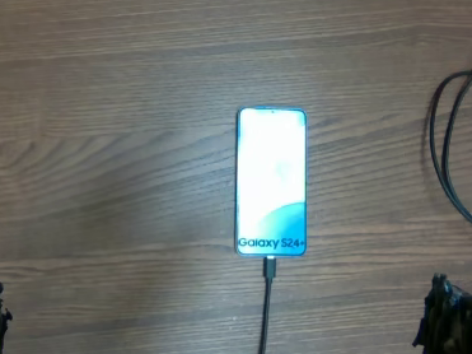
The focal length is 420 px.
Question: Advance the TCP 6 inches along its approach direction: would it remain short of the phone @ (271, 127)?
Answer: Yes

Question: is the phone @ (271, 127) left of the jaws
Answer: No

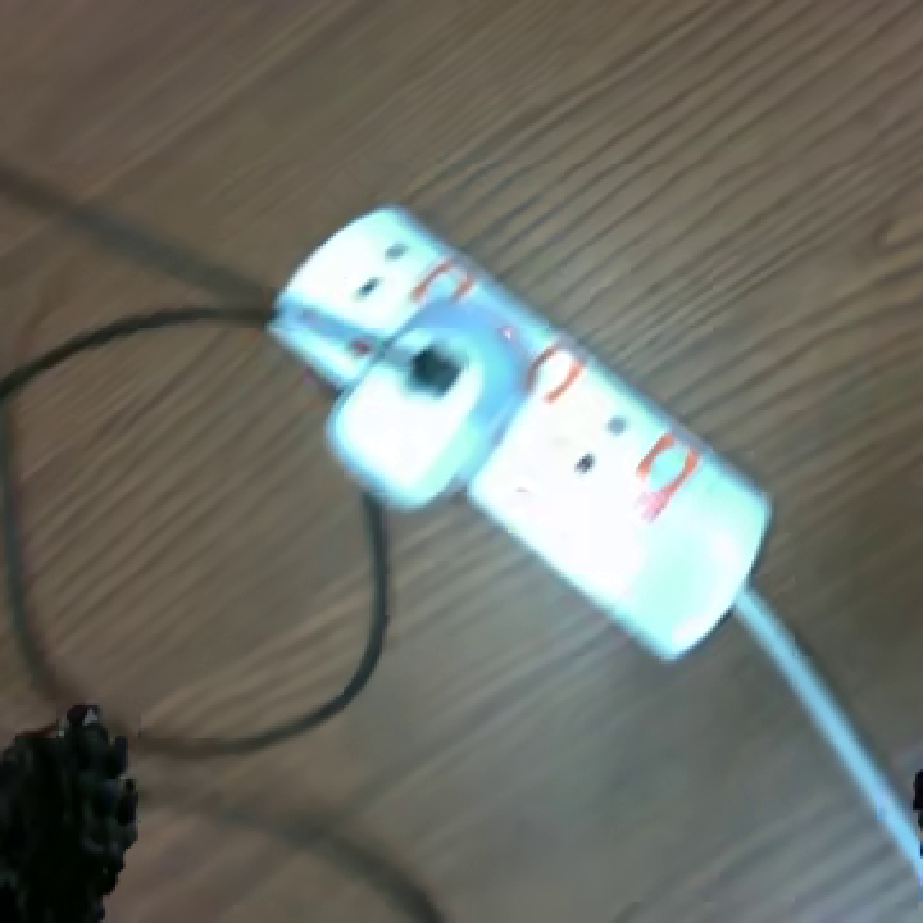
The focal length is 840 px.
Question: Advance the TCP 13 inches along its approach direction: would it remain short of the white elongated power strip @ (539, 437)?
Answer: No

